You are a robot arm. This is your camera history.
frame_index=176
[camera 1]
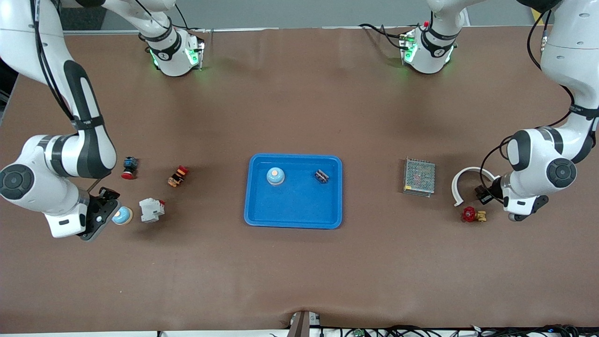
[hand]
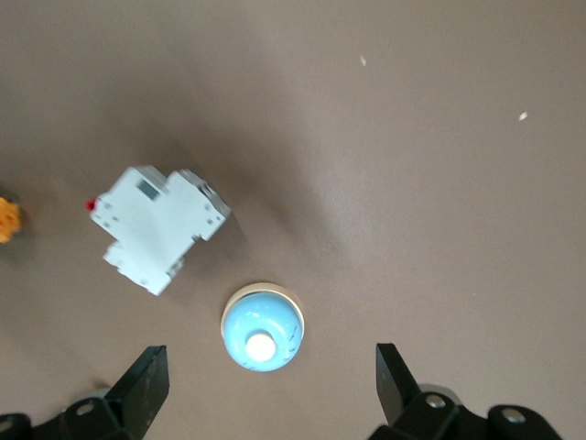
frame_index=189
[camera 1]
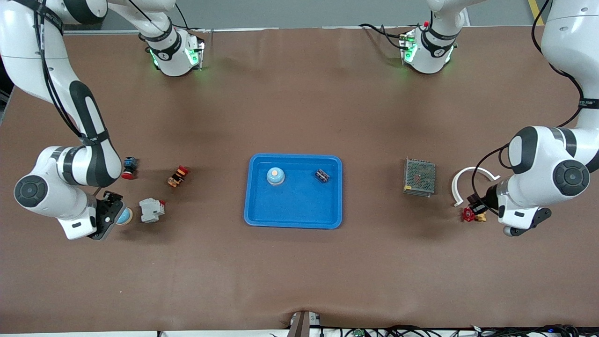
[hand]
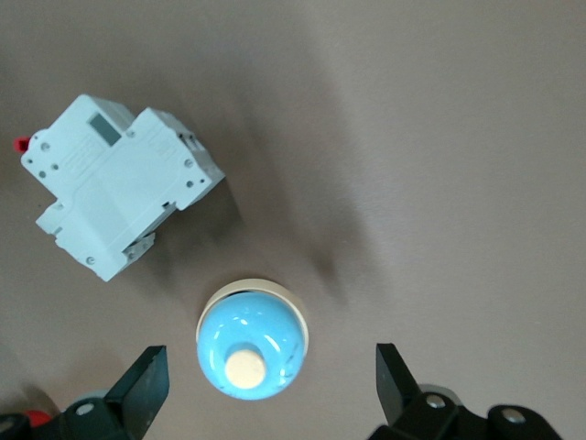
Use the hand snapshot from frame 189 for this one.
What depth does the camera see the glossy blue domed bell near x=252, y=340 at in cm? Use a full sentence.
The distance between the lens and the glossy blue domed bell near x=252, y=340 is 17.6 cm.
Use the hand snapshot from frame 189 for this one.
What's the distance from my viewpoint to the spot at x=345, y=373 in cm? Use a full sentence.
Measured from the camera, the spot at x=345, y=373 is 21.9 cm away.
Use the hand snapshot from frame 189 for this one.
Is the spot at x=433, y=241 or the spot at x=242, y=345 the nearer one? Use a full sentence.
Measured from the camera, the closer of the spot at x=433, y=241 and the spot at x=242, y=345 is the spot at x=242, y=345.
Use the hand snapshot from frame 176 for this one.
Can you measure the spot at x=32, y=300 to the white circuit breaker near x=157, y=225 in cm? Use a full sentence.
The actual distance between the spot at x=32, y=300 and the white circuit breaker near x=157, y=225 is close to 13.3 cm.
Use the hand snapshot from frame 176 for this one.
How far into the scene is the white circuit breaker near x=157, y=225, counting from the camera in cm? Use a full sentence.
From the lens, the white circuit breaker near x=157, y=225 is about 22.9 cm away.
